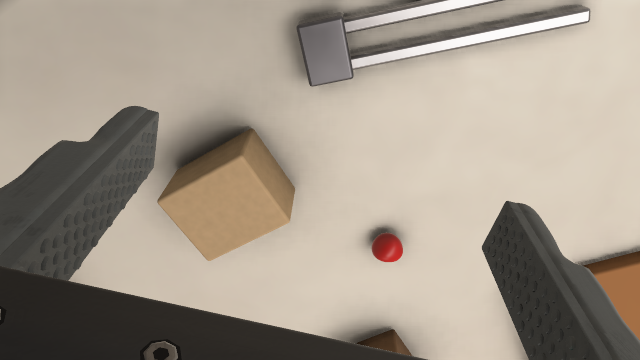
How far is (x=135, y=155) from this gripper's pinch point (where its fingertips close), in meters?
0.06

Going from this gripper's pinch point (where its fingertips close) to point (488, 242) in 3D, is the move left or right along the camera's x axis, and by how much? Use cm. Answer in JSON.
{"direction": "right", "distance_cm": 5.2}

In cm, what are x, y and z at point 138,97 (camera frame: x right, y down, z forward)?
(-10.8, -4.9, 28.2)

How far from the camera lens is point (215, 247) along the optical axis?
0.28 metres

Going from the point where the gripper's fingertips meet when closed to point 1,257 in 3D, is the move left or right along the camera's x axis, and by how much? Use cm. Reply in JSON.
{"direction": "left", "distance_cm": 5.7}

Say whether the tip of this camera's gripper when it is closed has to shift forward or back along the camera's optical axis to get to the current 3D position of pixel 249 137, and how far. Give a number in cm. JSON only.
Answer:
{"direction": "forward", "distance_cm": 12.3}

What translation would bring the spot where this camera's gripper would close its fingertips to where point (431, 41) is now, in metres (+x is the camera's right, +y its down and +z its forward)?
(0.056, -0.075, 0.101)

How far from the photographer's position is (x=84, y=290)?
6.2cm

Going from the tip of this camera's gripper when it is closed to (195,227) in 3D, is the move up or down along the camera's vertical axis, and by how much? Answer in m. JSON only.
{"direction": "down", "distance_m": 0.026}

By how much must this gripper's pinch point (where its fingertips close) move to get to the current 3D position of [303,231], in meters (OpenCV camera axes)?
(-0.015, 0.034, 0.172)

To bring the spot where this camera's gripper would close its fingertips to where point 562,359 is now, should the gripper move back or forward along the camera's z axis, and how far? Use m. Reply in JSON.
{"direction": "back", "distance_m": 0.045}

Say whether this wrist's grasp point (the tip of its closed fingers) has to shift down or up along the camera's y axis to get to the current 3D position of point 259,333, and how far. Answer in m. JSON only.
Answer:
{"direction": "down", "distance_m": 0.019}

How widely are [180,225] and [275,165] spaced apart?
0.07 meters

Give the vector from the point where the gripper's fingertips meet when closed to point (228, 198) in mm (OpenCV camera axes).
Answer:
(-55, 9, 114)

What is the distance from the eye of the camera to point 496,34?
25.0cm

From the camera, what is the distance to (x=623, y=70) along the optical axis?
0.27 metres

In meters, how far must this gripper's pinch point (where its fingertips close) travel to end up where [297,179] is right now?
0.15

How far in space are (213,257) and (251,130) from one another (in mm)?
80

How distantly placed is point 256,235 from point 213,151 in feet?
0.19

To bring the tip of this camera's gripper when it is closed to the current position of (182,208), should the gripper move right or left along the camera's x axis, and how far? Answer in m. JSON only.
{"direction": "left", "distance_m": 0.082}
